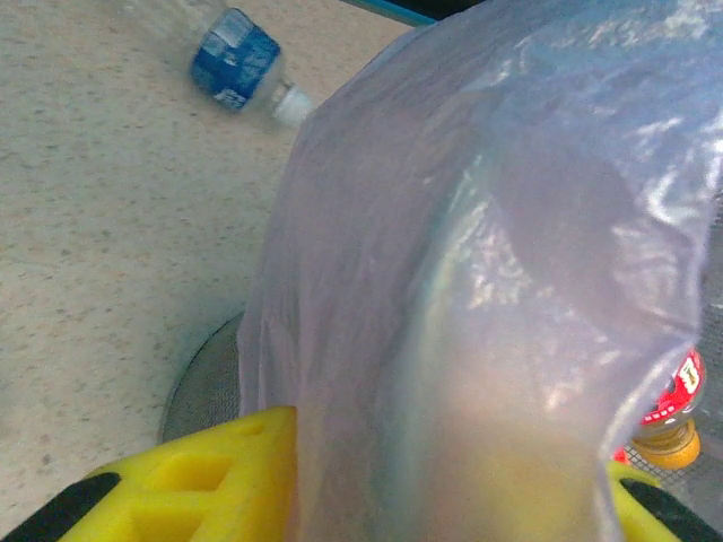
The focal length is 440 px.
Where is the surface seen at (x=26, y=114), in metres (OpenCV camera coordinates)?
(-0.220, -0.103, 0.286)

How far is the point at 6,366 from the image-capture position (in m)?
0.251

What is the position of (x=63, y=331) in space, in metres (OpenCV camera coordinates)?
(-0.185, 0.038, 0.270)

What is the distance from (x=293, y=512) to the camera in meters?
0.070

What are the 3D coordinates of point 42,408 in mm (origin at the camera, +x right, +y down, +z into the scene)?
(-188, 81, 256)

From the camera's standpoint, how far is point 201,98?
358 millimetres

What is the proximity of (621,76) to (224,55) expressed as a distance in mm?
311

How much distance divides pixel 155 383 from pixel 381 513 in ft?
0.917

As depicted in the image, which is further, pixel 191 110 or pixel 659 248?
pixel 191 110

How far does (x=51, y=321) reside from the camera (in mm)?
268

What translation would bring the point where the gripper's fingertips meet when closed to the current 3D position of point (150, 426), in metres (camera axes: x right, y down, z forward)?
(-0.138, 0.067, 0.191)

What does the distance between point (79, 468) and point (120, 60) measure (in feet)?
0.936

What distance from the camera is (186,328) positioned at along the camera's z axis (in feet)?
1.019

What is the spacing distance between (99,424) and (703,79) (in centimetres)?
32.0

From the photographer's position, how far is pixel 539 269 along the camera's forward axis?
0.058 m

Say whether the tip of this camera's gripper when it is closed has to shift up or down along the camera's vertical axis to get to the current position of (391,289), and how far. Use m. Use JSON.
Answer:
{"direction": "up", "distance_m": 0.032}

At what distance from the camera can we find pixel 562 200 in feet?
0.197

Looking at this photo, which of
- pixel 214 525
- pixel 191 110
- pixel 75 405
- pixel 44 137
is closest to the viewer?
pixel 214 525

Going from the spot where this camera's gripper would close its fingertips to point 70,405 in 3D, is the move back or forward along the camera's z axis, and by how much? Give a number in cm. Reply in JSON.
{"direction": "forward", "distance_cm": 17.0}

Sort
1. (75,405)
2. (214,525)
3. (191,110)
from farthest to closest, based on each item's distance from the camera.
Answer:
(191,110), (75,405), (214,525)

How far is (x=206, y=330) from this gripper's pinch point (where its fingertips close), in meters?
0.252

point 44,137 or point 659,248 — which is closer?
point 659,248

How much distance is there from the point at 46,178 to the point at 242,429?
0.290m

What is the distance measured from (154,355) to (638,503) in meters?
0.298

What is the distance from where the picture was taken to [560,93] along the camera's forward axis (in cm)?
6.6

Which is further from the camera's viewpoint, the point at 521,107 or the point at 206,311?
the point at 206,311

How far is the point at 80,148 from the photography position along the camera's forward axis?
299mm
